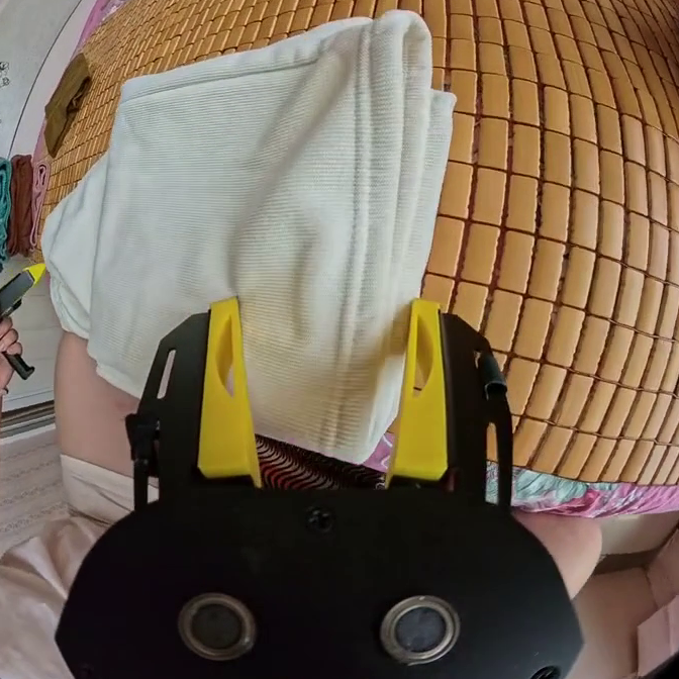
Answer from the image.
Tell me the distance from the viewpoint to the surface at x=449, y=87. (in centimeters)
13 cm.
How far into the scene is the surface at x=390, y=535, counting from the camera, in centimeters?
5 cm.
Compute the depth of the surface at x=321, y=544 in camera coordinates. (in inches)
2 in.
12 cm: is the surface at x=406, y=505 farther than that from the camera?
Nope.
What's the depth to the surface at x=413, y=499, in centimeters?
5 cm.
